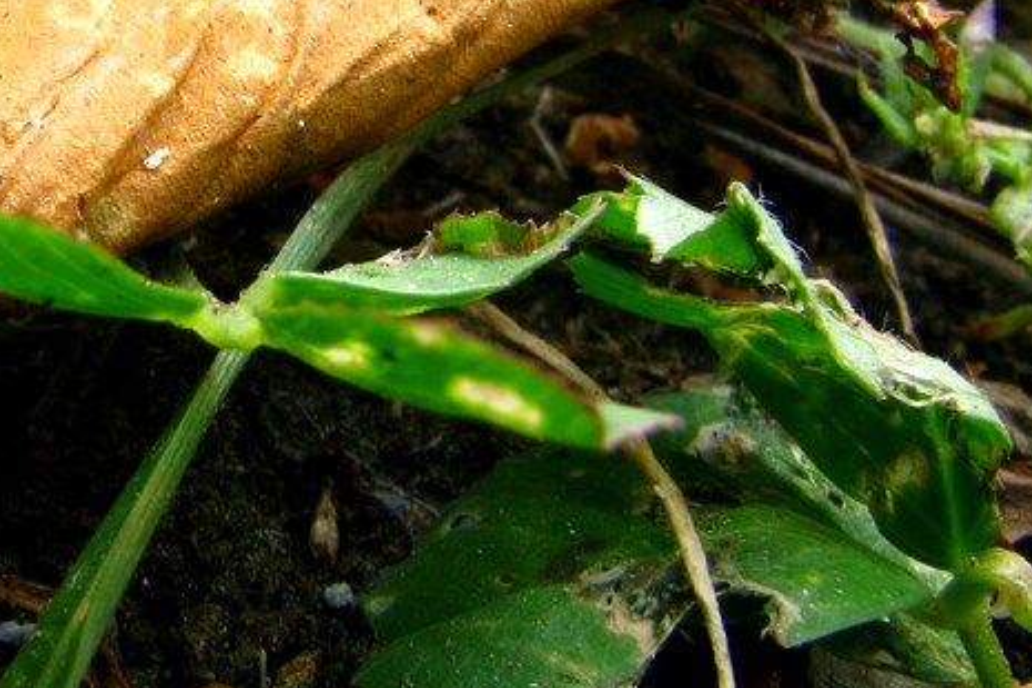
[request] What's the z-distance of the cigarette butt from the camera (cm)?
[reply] Roughly 3.6 cm
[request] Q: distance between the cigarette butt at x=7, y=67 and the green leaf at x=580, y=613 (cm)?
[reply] Roughly 1.5 cm
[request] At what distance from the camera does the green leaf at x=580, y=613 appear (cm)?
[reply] Roughly 3.5 cm
